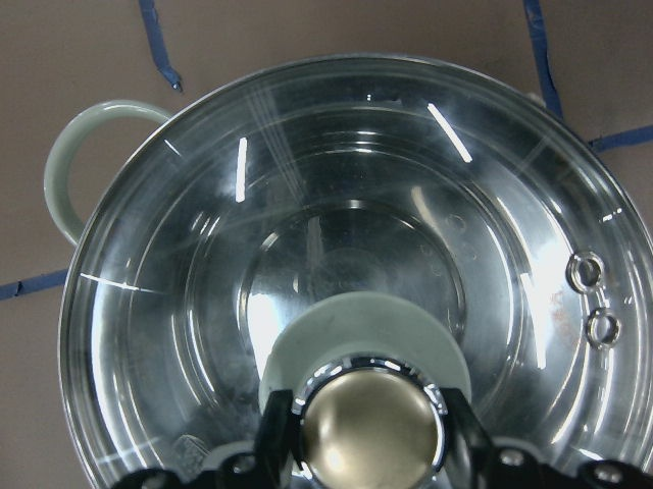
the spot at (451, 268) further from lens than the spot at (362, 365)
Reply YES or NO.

YES

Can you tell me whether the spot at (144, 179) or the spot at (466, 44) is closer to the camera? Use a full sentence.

In the depth comparison of the spot at (144, 179) and the spot at (466, 44), the closer one is the spot at (144, 179).

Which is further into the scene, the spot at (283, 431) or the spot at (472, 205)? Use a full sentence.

Of the spot at (283, 431) and the spot at (472, 205), the camera is farther from the spot at (472, 205).

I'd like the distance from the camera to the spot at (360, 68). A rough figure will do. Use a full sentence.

The z-distance from the camera to the spot at (360, 68) is 18 centimeters.

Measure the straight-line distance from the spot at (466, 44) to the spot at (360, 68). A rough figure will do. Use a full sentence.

As the crow flies, the spot at (466, 44) to the spot at (360, 68) is 16 centimeters.

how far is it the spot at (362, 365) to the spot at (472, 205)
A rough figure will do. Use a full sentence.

Measured point to point, the spot at (362, 365) and the spot at (472, 205) are 13 centimeters apart.

